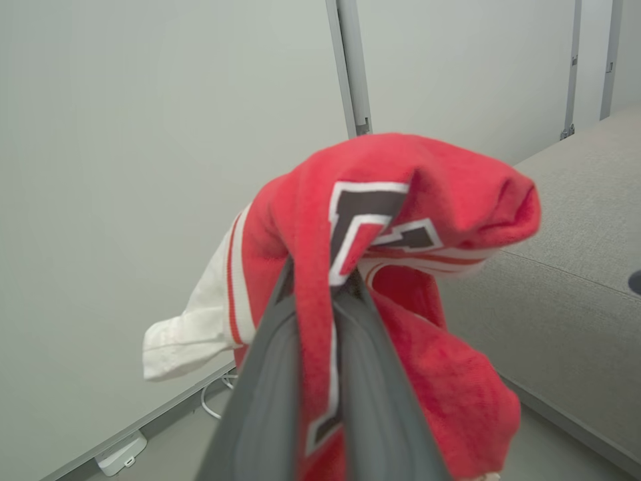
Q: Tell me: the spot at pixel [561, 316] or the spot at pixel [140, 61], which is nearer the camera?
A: The spot at pixel [561, 316]
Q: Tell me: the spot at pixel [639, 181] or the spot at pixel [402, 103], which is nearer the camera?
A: The spot at pixel [639, 181]
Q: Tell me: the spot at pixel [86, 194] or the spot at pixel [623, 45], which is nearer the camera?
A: The spot at pixel [86, 194]
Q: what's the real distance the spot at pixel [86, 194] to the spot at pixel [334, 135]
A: Roughly 19.4 inches
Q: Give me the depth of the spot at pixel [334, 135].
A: Roughly 29.1 inches
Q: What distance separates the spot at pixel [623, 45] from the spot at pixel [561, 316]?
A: Roughly 53.3 inches
